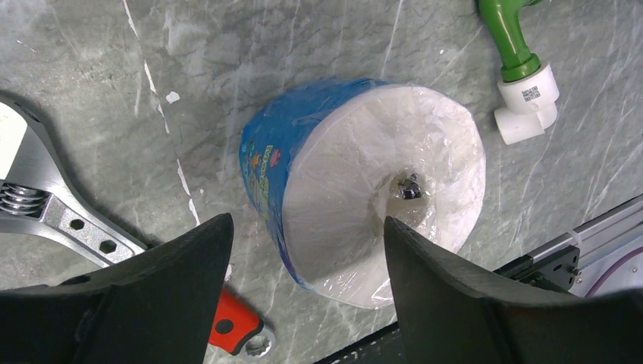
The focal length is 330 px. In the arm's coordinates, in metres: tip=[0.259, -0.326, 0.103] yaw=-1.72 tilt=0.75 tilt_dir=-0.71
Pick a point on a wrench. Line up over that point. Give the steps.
Wrench: at (45, 211)
Where the gripper would land: (307, 222)
Gap right in the image ≈ -0.116 m
Gap up in the image ≈ -0.006 m (measured in the arm's xy plane; from this camera angle, the point appears above the landing spot)
Image right, in the arm's axes = (cos(yaw), sin(yaw)) = (cos(-1.72), sin(-1.72)) = (-0.149, -0.989)
Image up, in the arm's axes = (-sin(yaw), cos(yaw)) = (0.989, -0.149)
Move = gap right × image right + gap up × image up = -0.116 × (-0.149, -0.989) + (-0.006) × (0.989, -0.149) = (0.011, 0.116) m
Goal = tip + move = (0.259, -0.326) + (0.011, 0.116) = (0.270, -0.210) m
Distance to move = √(0.011² + 0.116²) = 0.117 m
Lined up before moving (within 0.02 m)? 0.117 ≥ 0.02, so no
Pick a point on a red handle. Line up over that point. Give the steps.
Red handle: at (237, 325)
Where the gripper would land: (307, 222)
Gap right in the image ≈ -0.020 m
Gap up in the image ≈ -0.110 m
Image right, in the arm's axes = (cos(yaw), sin(yaw)) = (cos(-1.72), sin(-1.72)) = (-0.149, -0.989)
Image up, in the arm's axes = (-sin(yaw), cos(yaw)) = (0.989, -0.149)
Move = gap right × image right + gap up × image up = -0.020 × (-0.149, -0.989) + (-0.110) × (0.989, -0.149) = (-0.106, 0.036) m
Goal = tip + move = (0.259, -0.326) + (-0.106, 0.036) = (0.153, -0.290) m
Distance to move = √((-0.106)² + 0.036²) = 0.112 m
Lined up before moving (within 0.02 m)? 0.112 ≥ 0.02, so no
